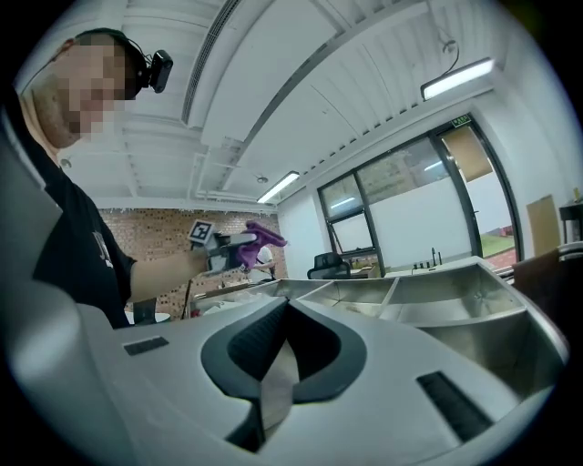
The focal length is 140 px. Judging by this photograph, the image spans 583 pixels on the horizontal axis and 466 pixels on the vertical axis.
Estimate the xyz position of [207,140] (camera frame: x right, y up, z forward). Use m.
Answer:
(-0.953, 1.052, 1.264)

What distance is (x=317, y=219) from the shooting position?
9.683 ft

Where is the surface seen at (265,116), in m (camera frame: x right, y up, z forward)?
(-0.298, 1.382, 1.351)

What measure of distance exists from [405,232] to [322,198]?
189.9 cm

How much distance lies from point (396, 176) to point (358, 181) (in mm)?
746

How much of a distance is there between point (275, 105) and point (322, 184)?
2.09 meters

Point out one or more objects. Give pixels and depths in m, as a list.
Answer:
- purple cloth (265, 236): 0.395 m

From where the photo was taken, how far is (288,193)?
11.298 ft

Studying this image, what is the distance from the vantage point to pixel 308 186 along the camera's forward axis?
10.102ft

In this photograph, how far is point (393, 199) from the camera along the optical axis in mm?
2130

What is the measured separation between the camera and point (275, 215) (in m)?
4.10

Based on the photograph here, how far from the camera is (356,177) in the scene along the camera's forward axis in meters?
2.56

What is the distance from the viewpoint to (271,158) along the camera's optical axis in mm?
2329

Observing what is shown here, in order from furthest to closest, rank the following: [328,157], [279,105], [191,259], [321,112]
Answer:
[328,157] > [321,112] > [279,105] > [191,259]

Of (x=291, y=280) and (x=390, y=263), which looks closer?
(x=291, y=280)

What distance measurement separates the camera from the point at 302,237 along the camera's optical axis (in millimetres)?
3371

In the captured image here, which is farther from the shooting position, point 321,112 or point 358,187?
point 358,187

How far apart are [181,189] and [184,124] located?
6.187ft
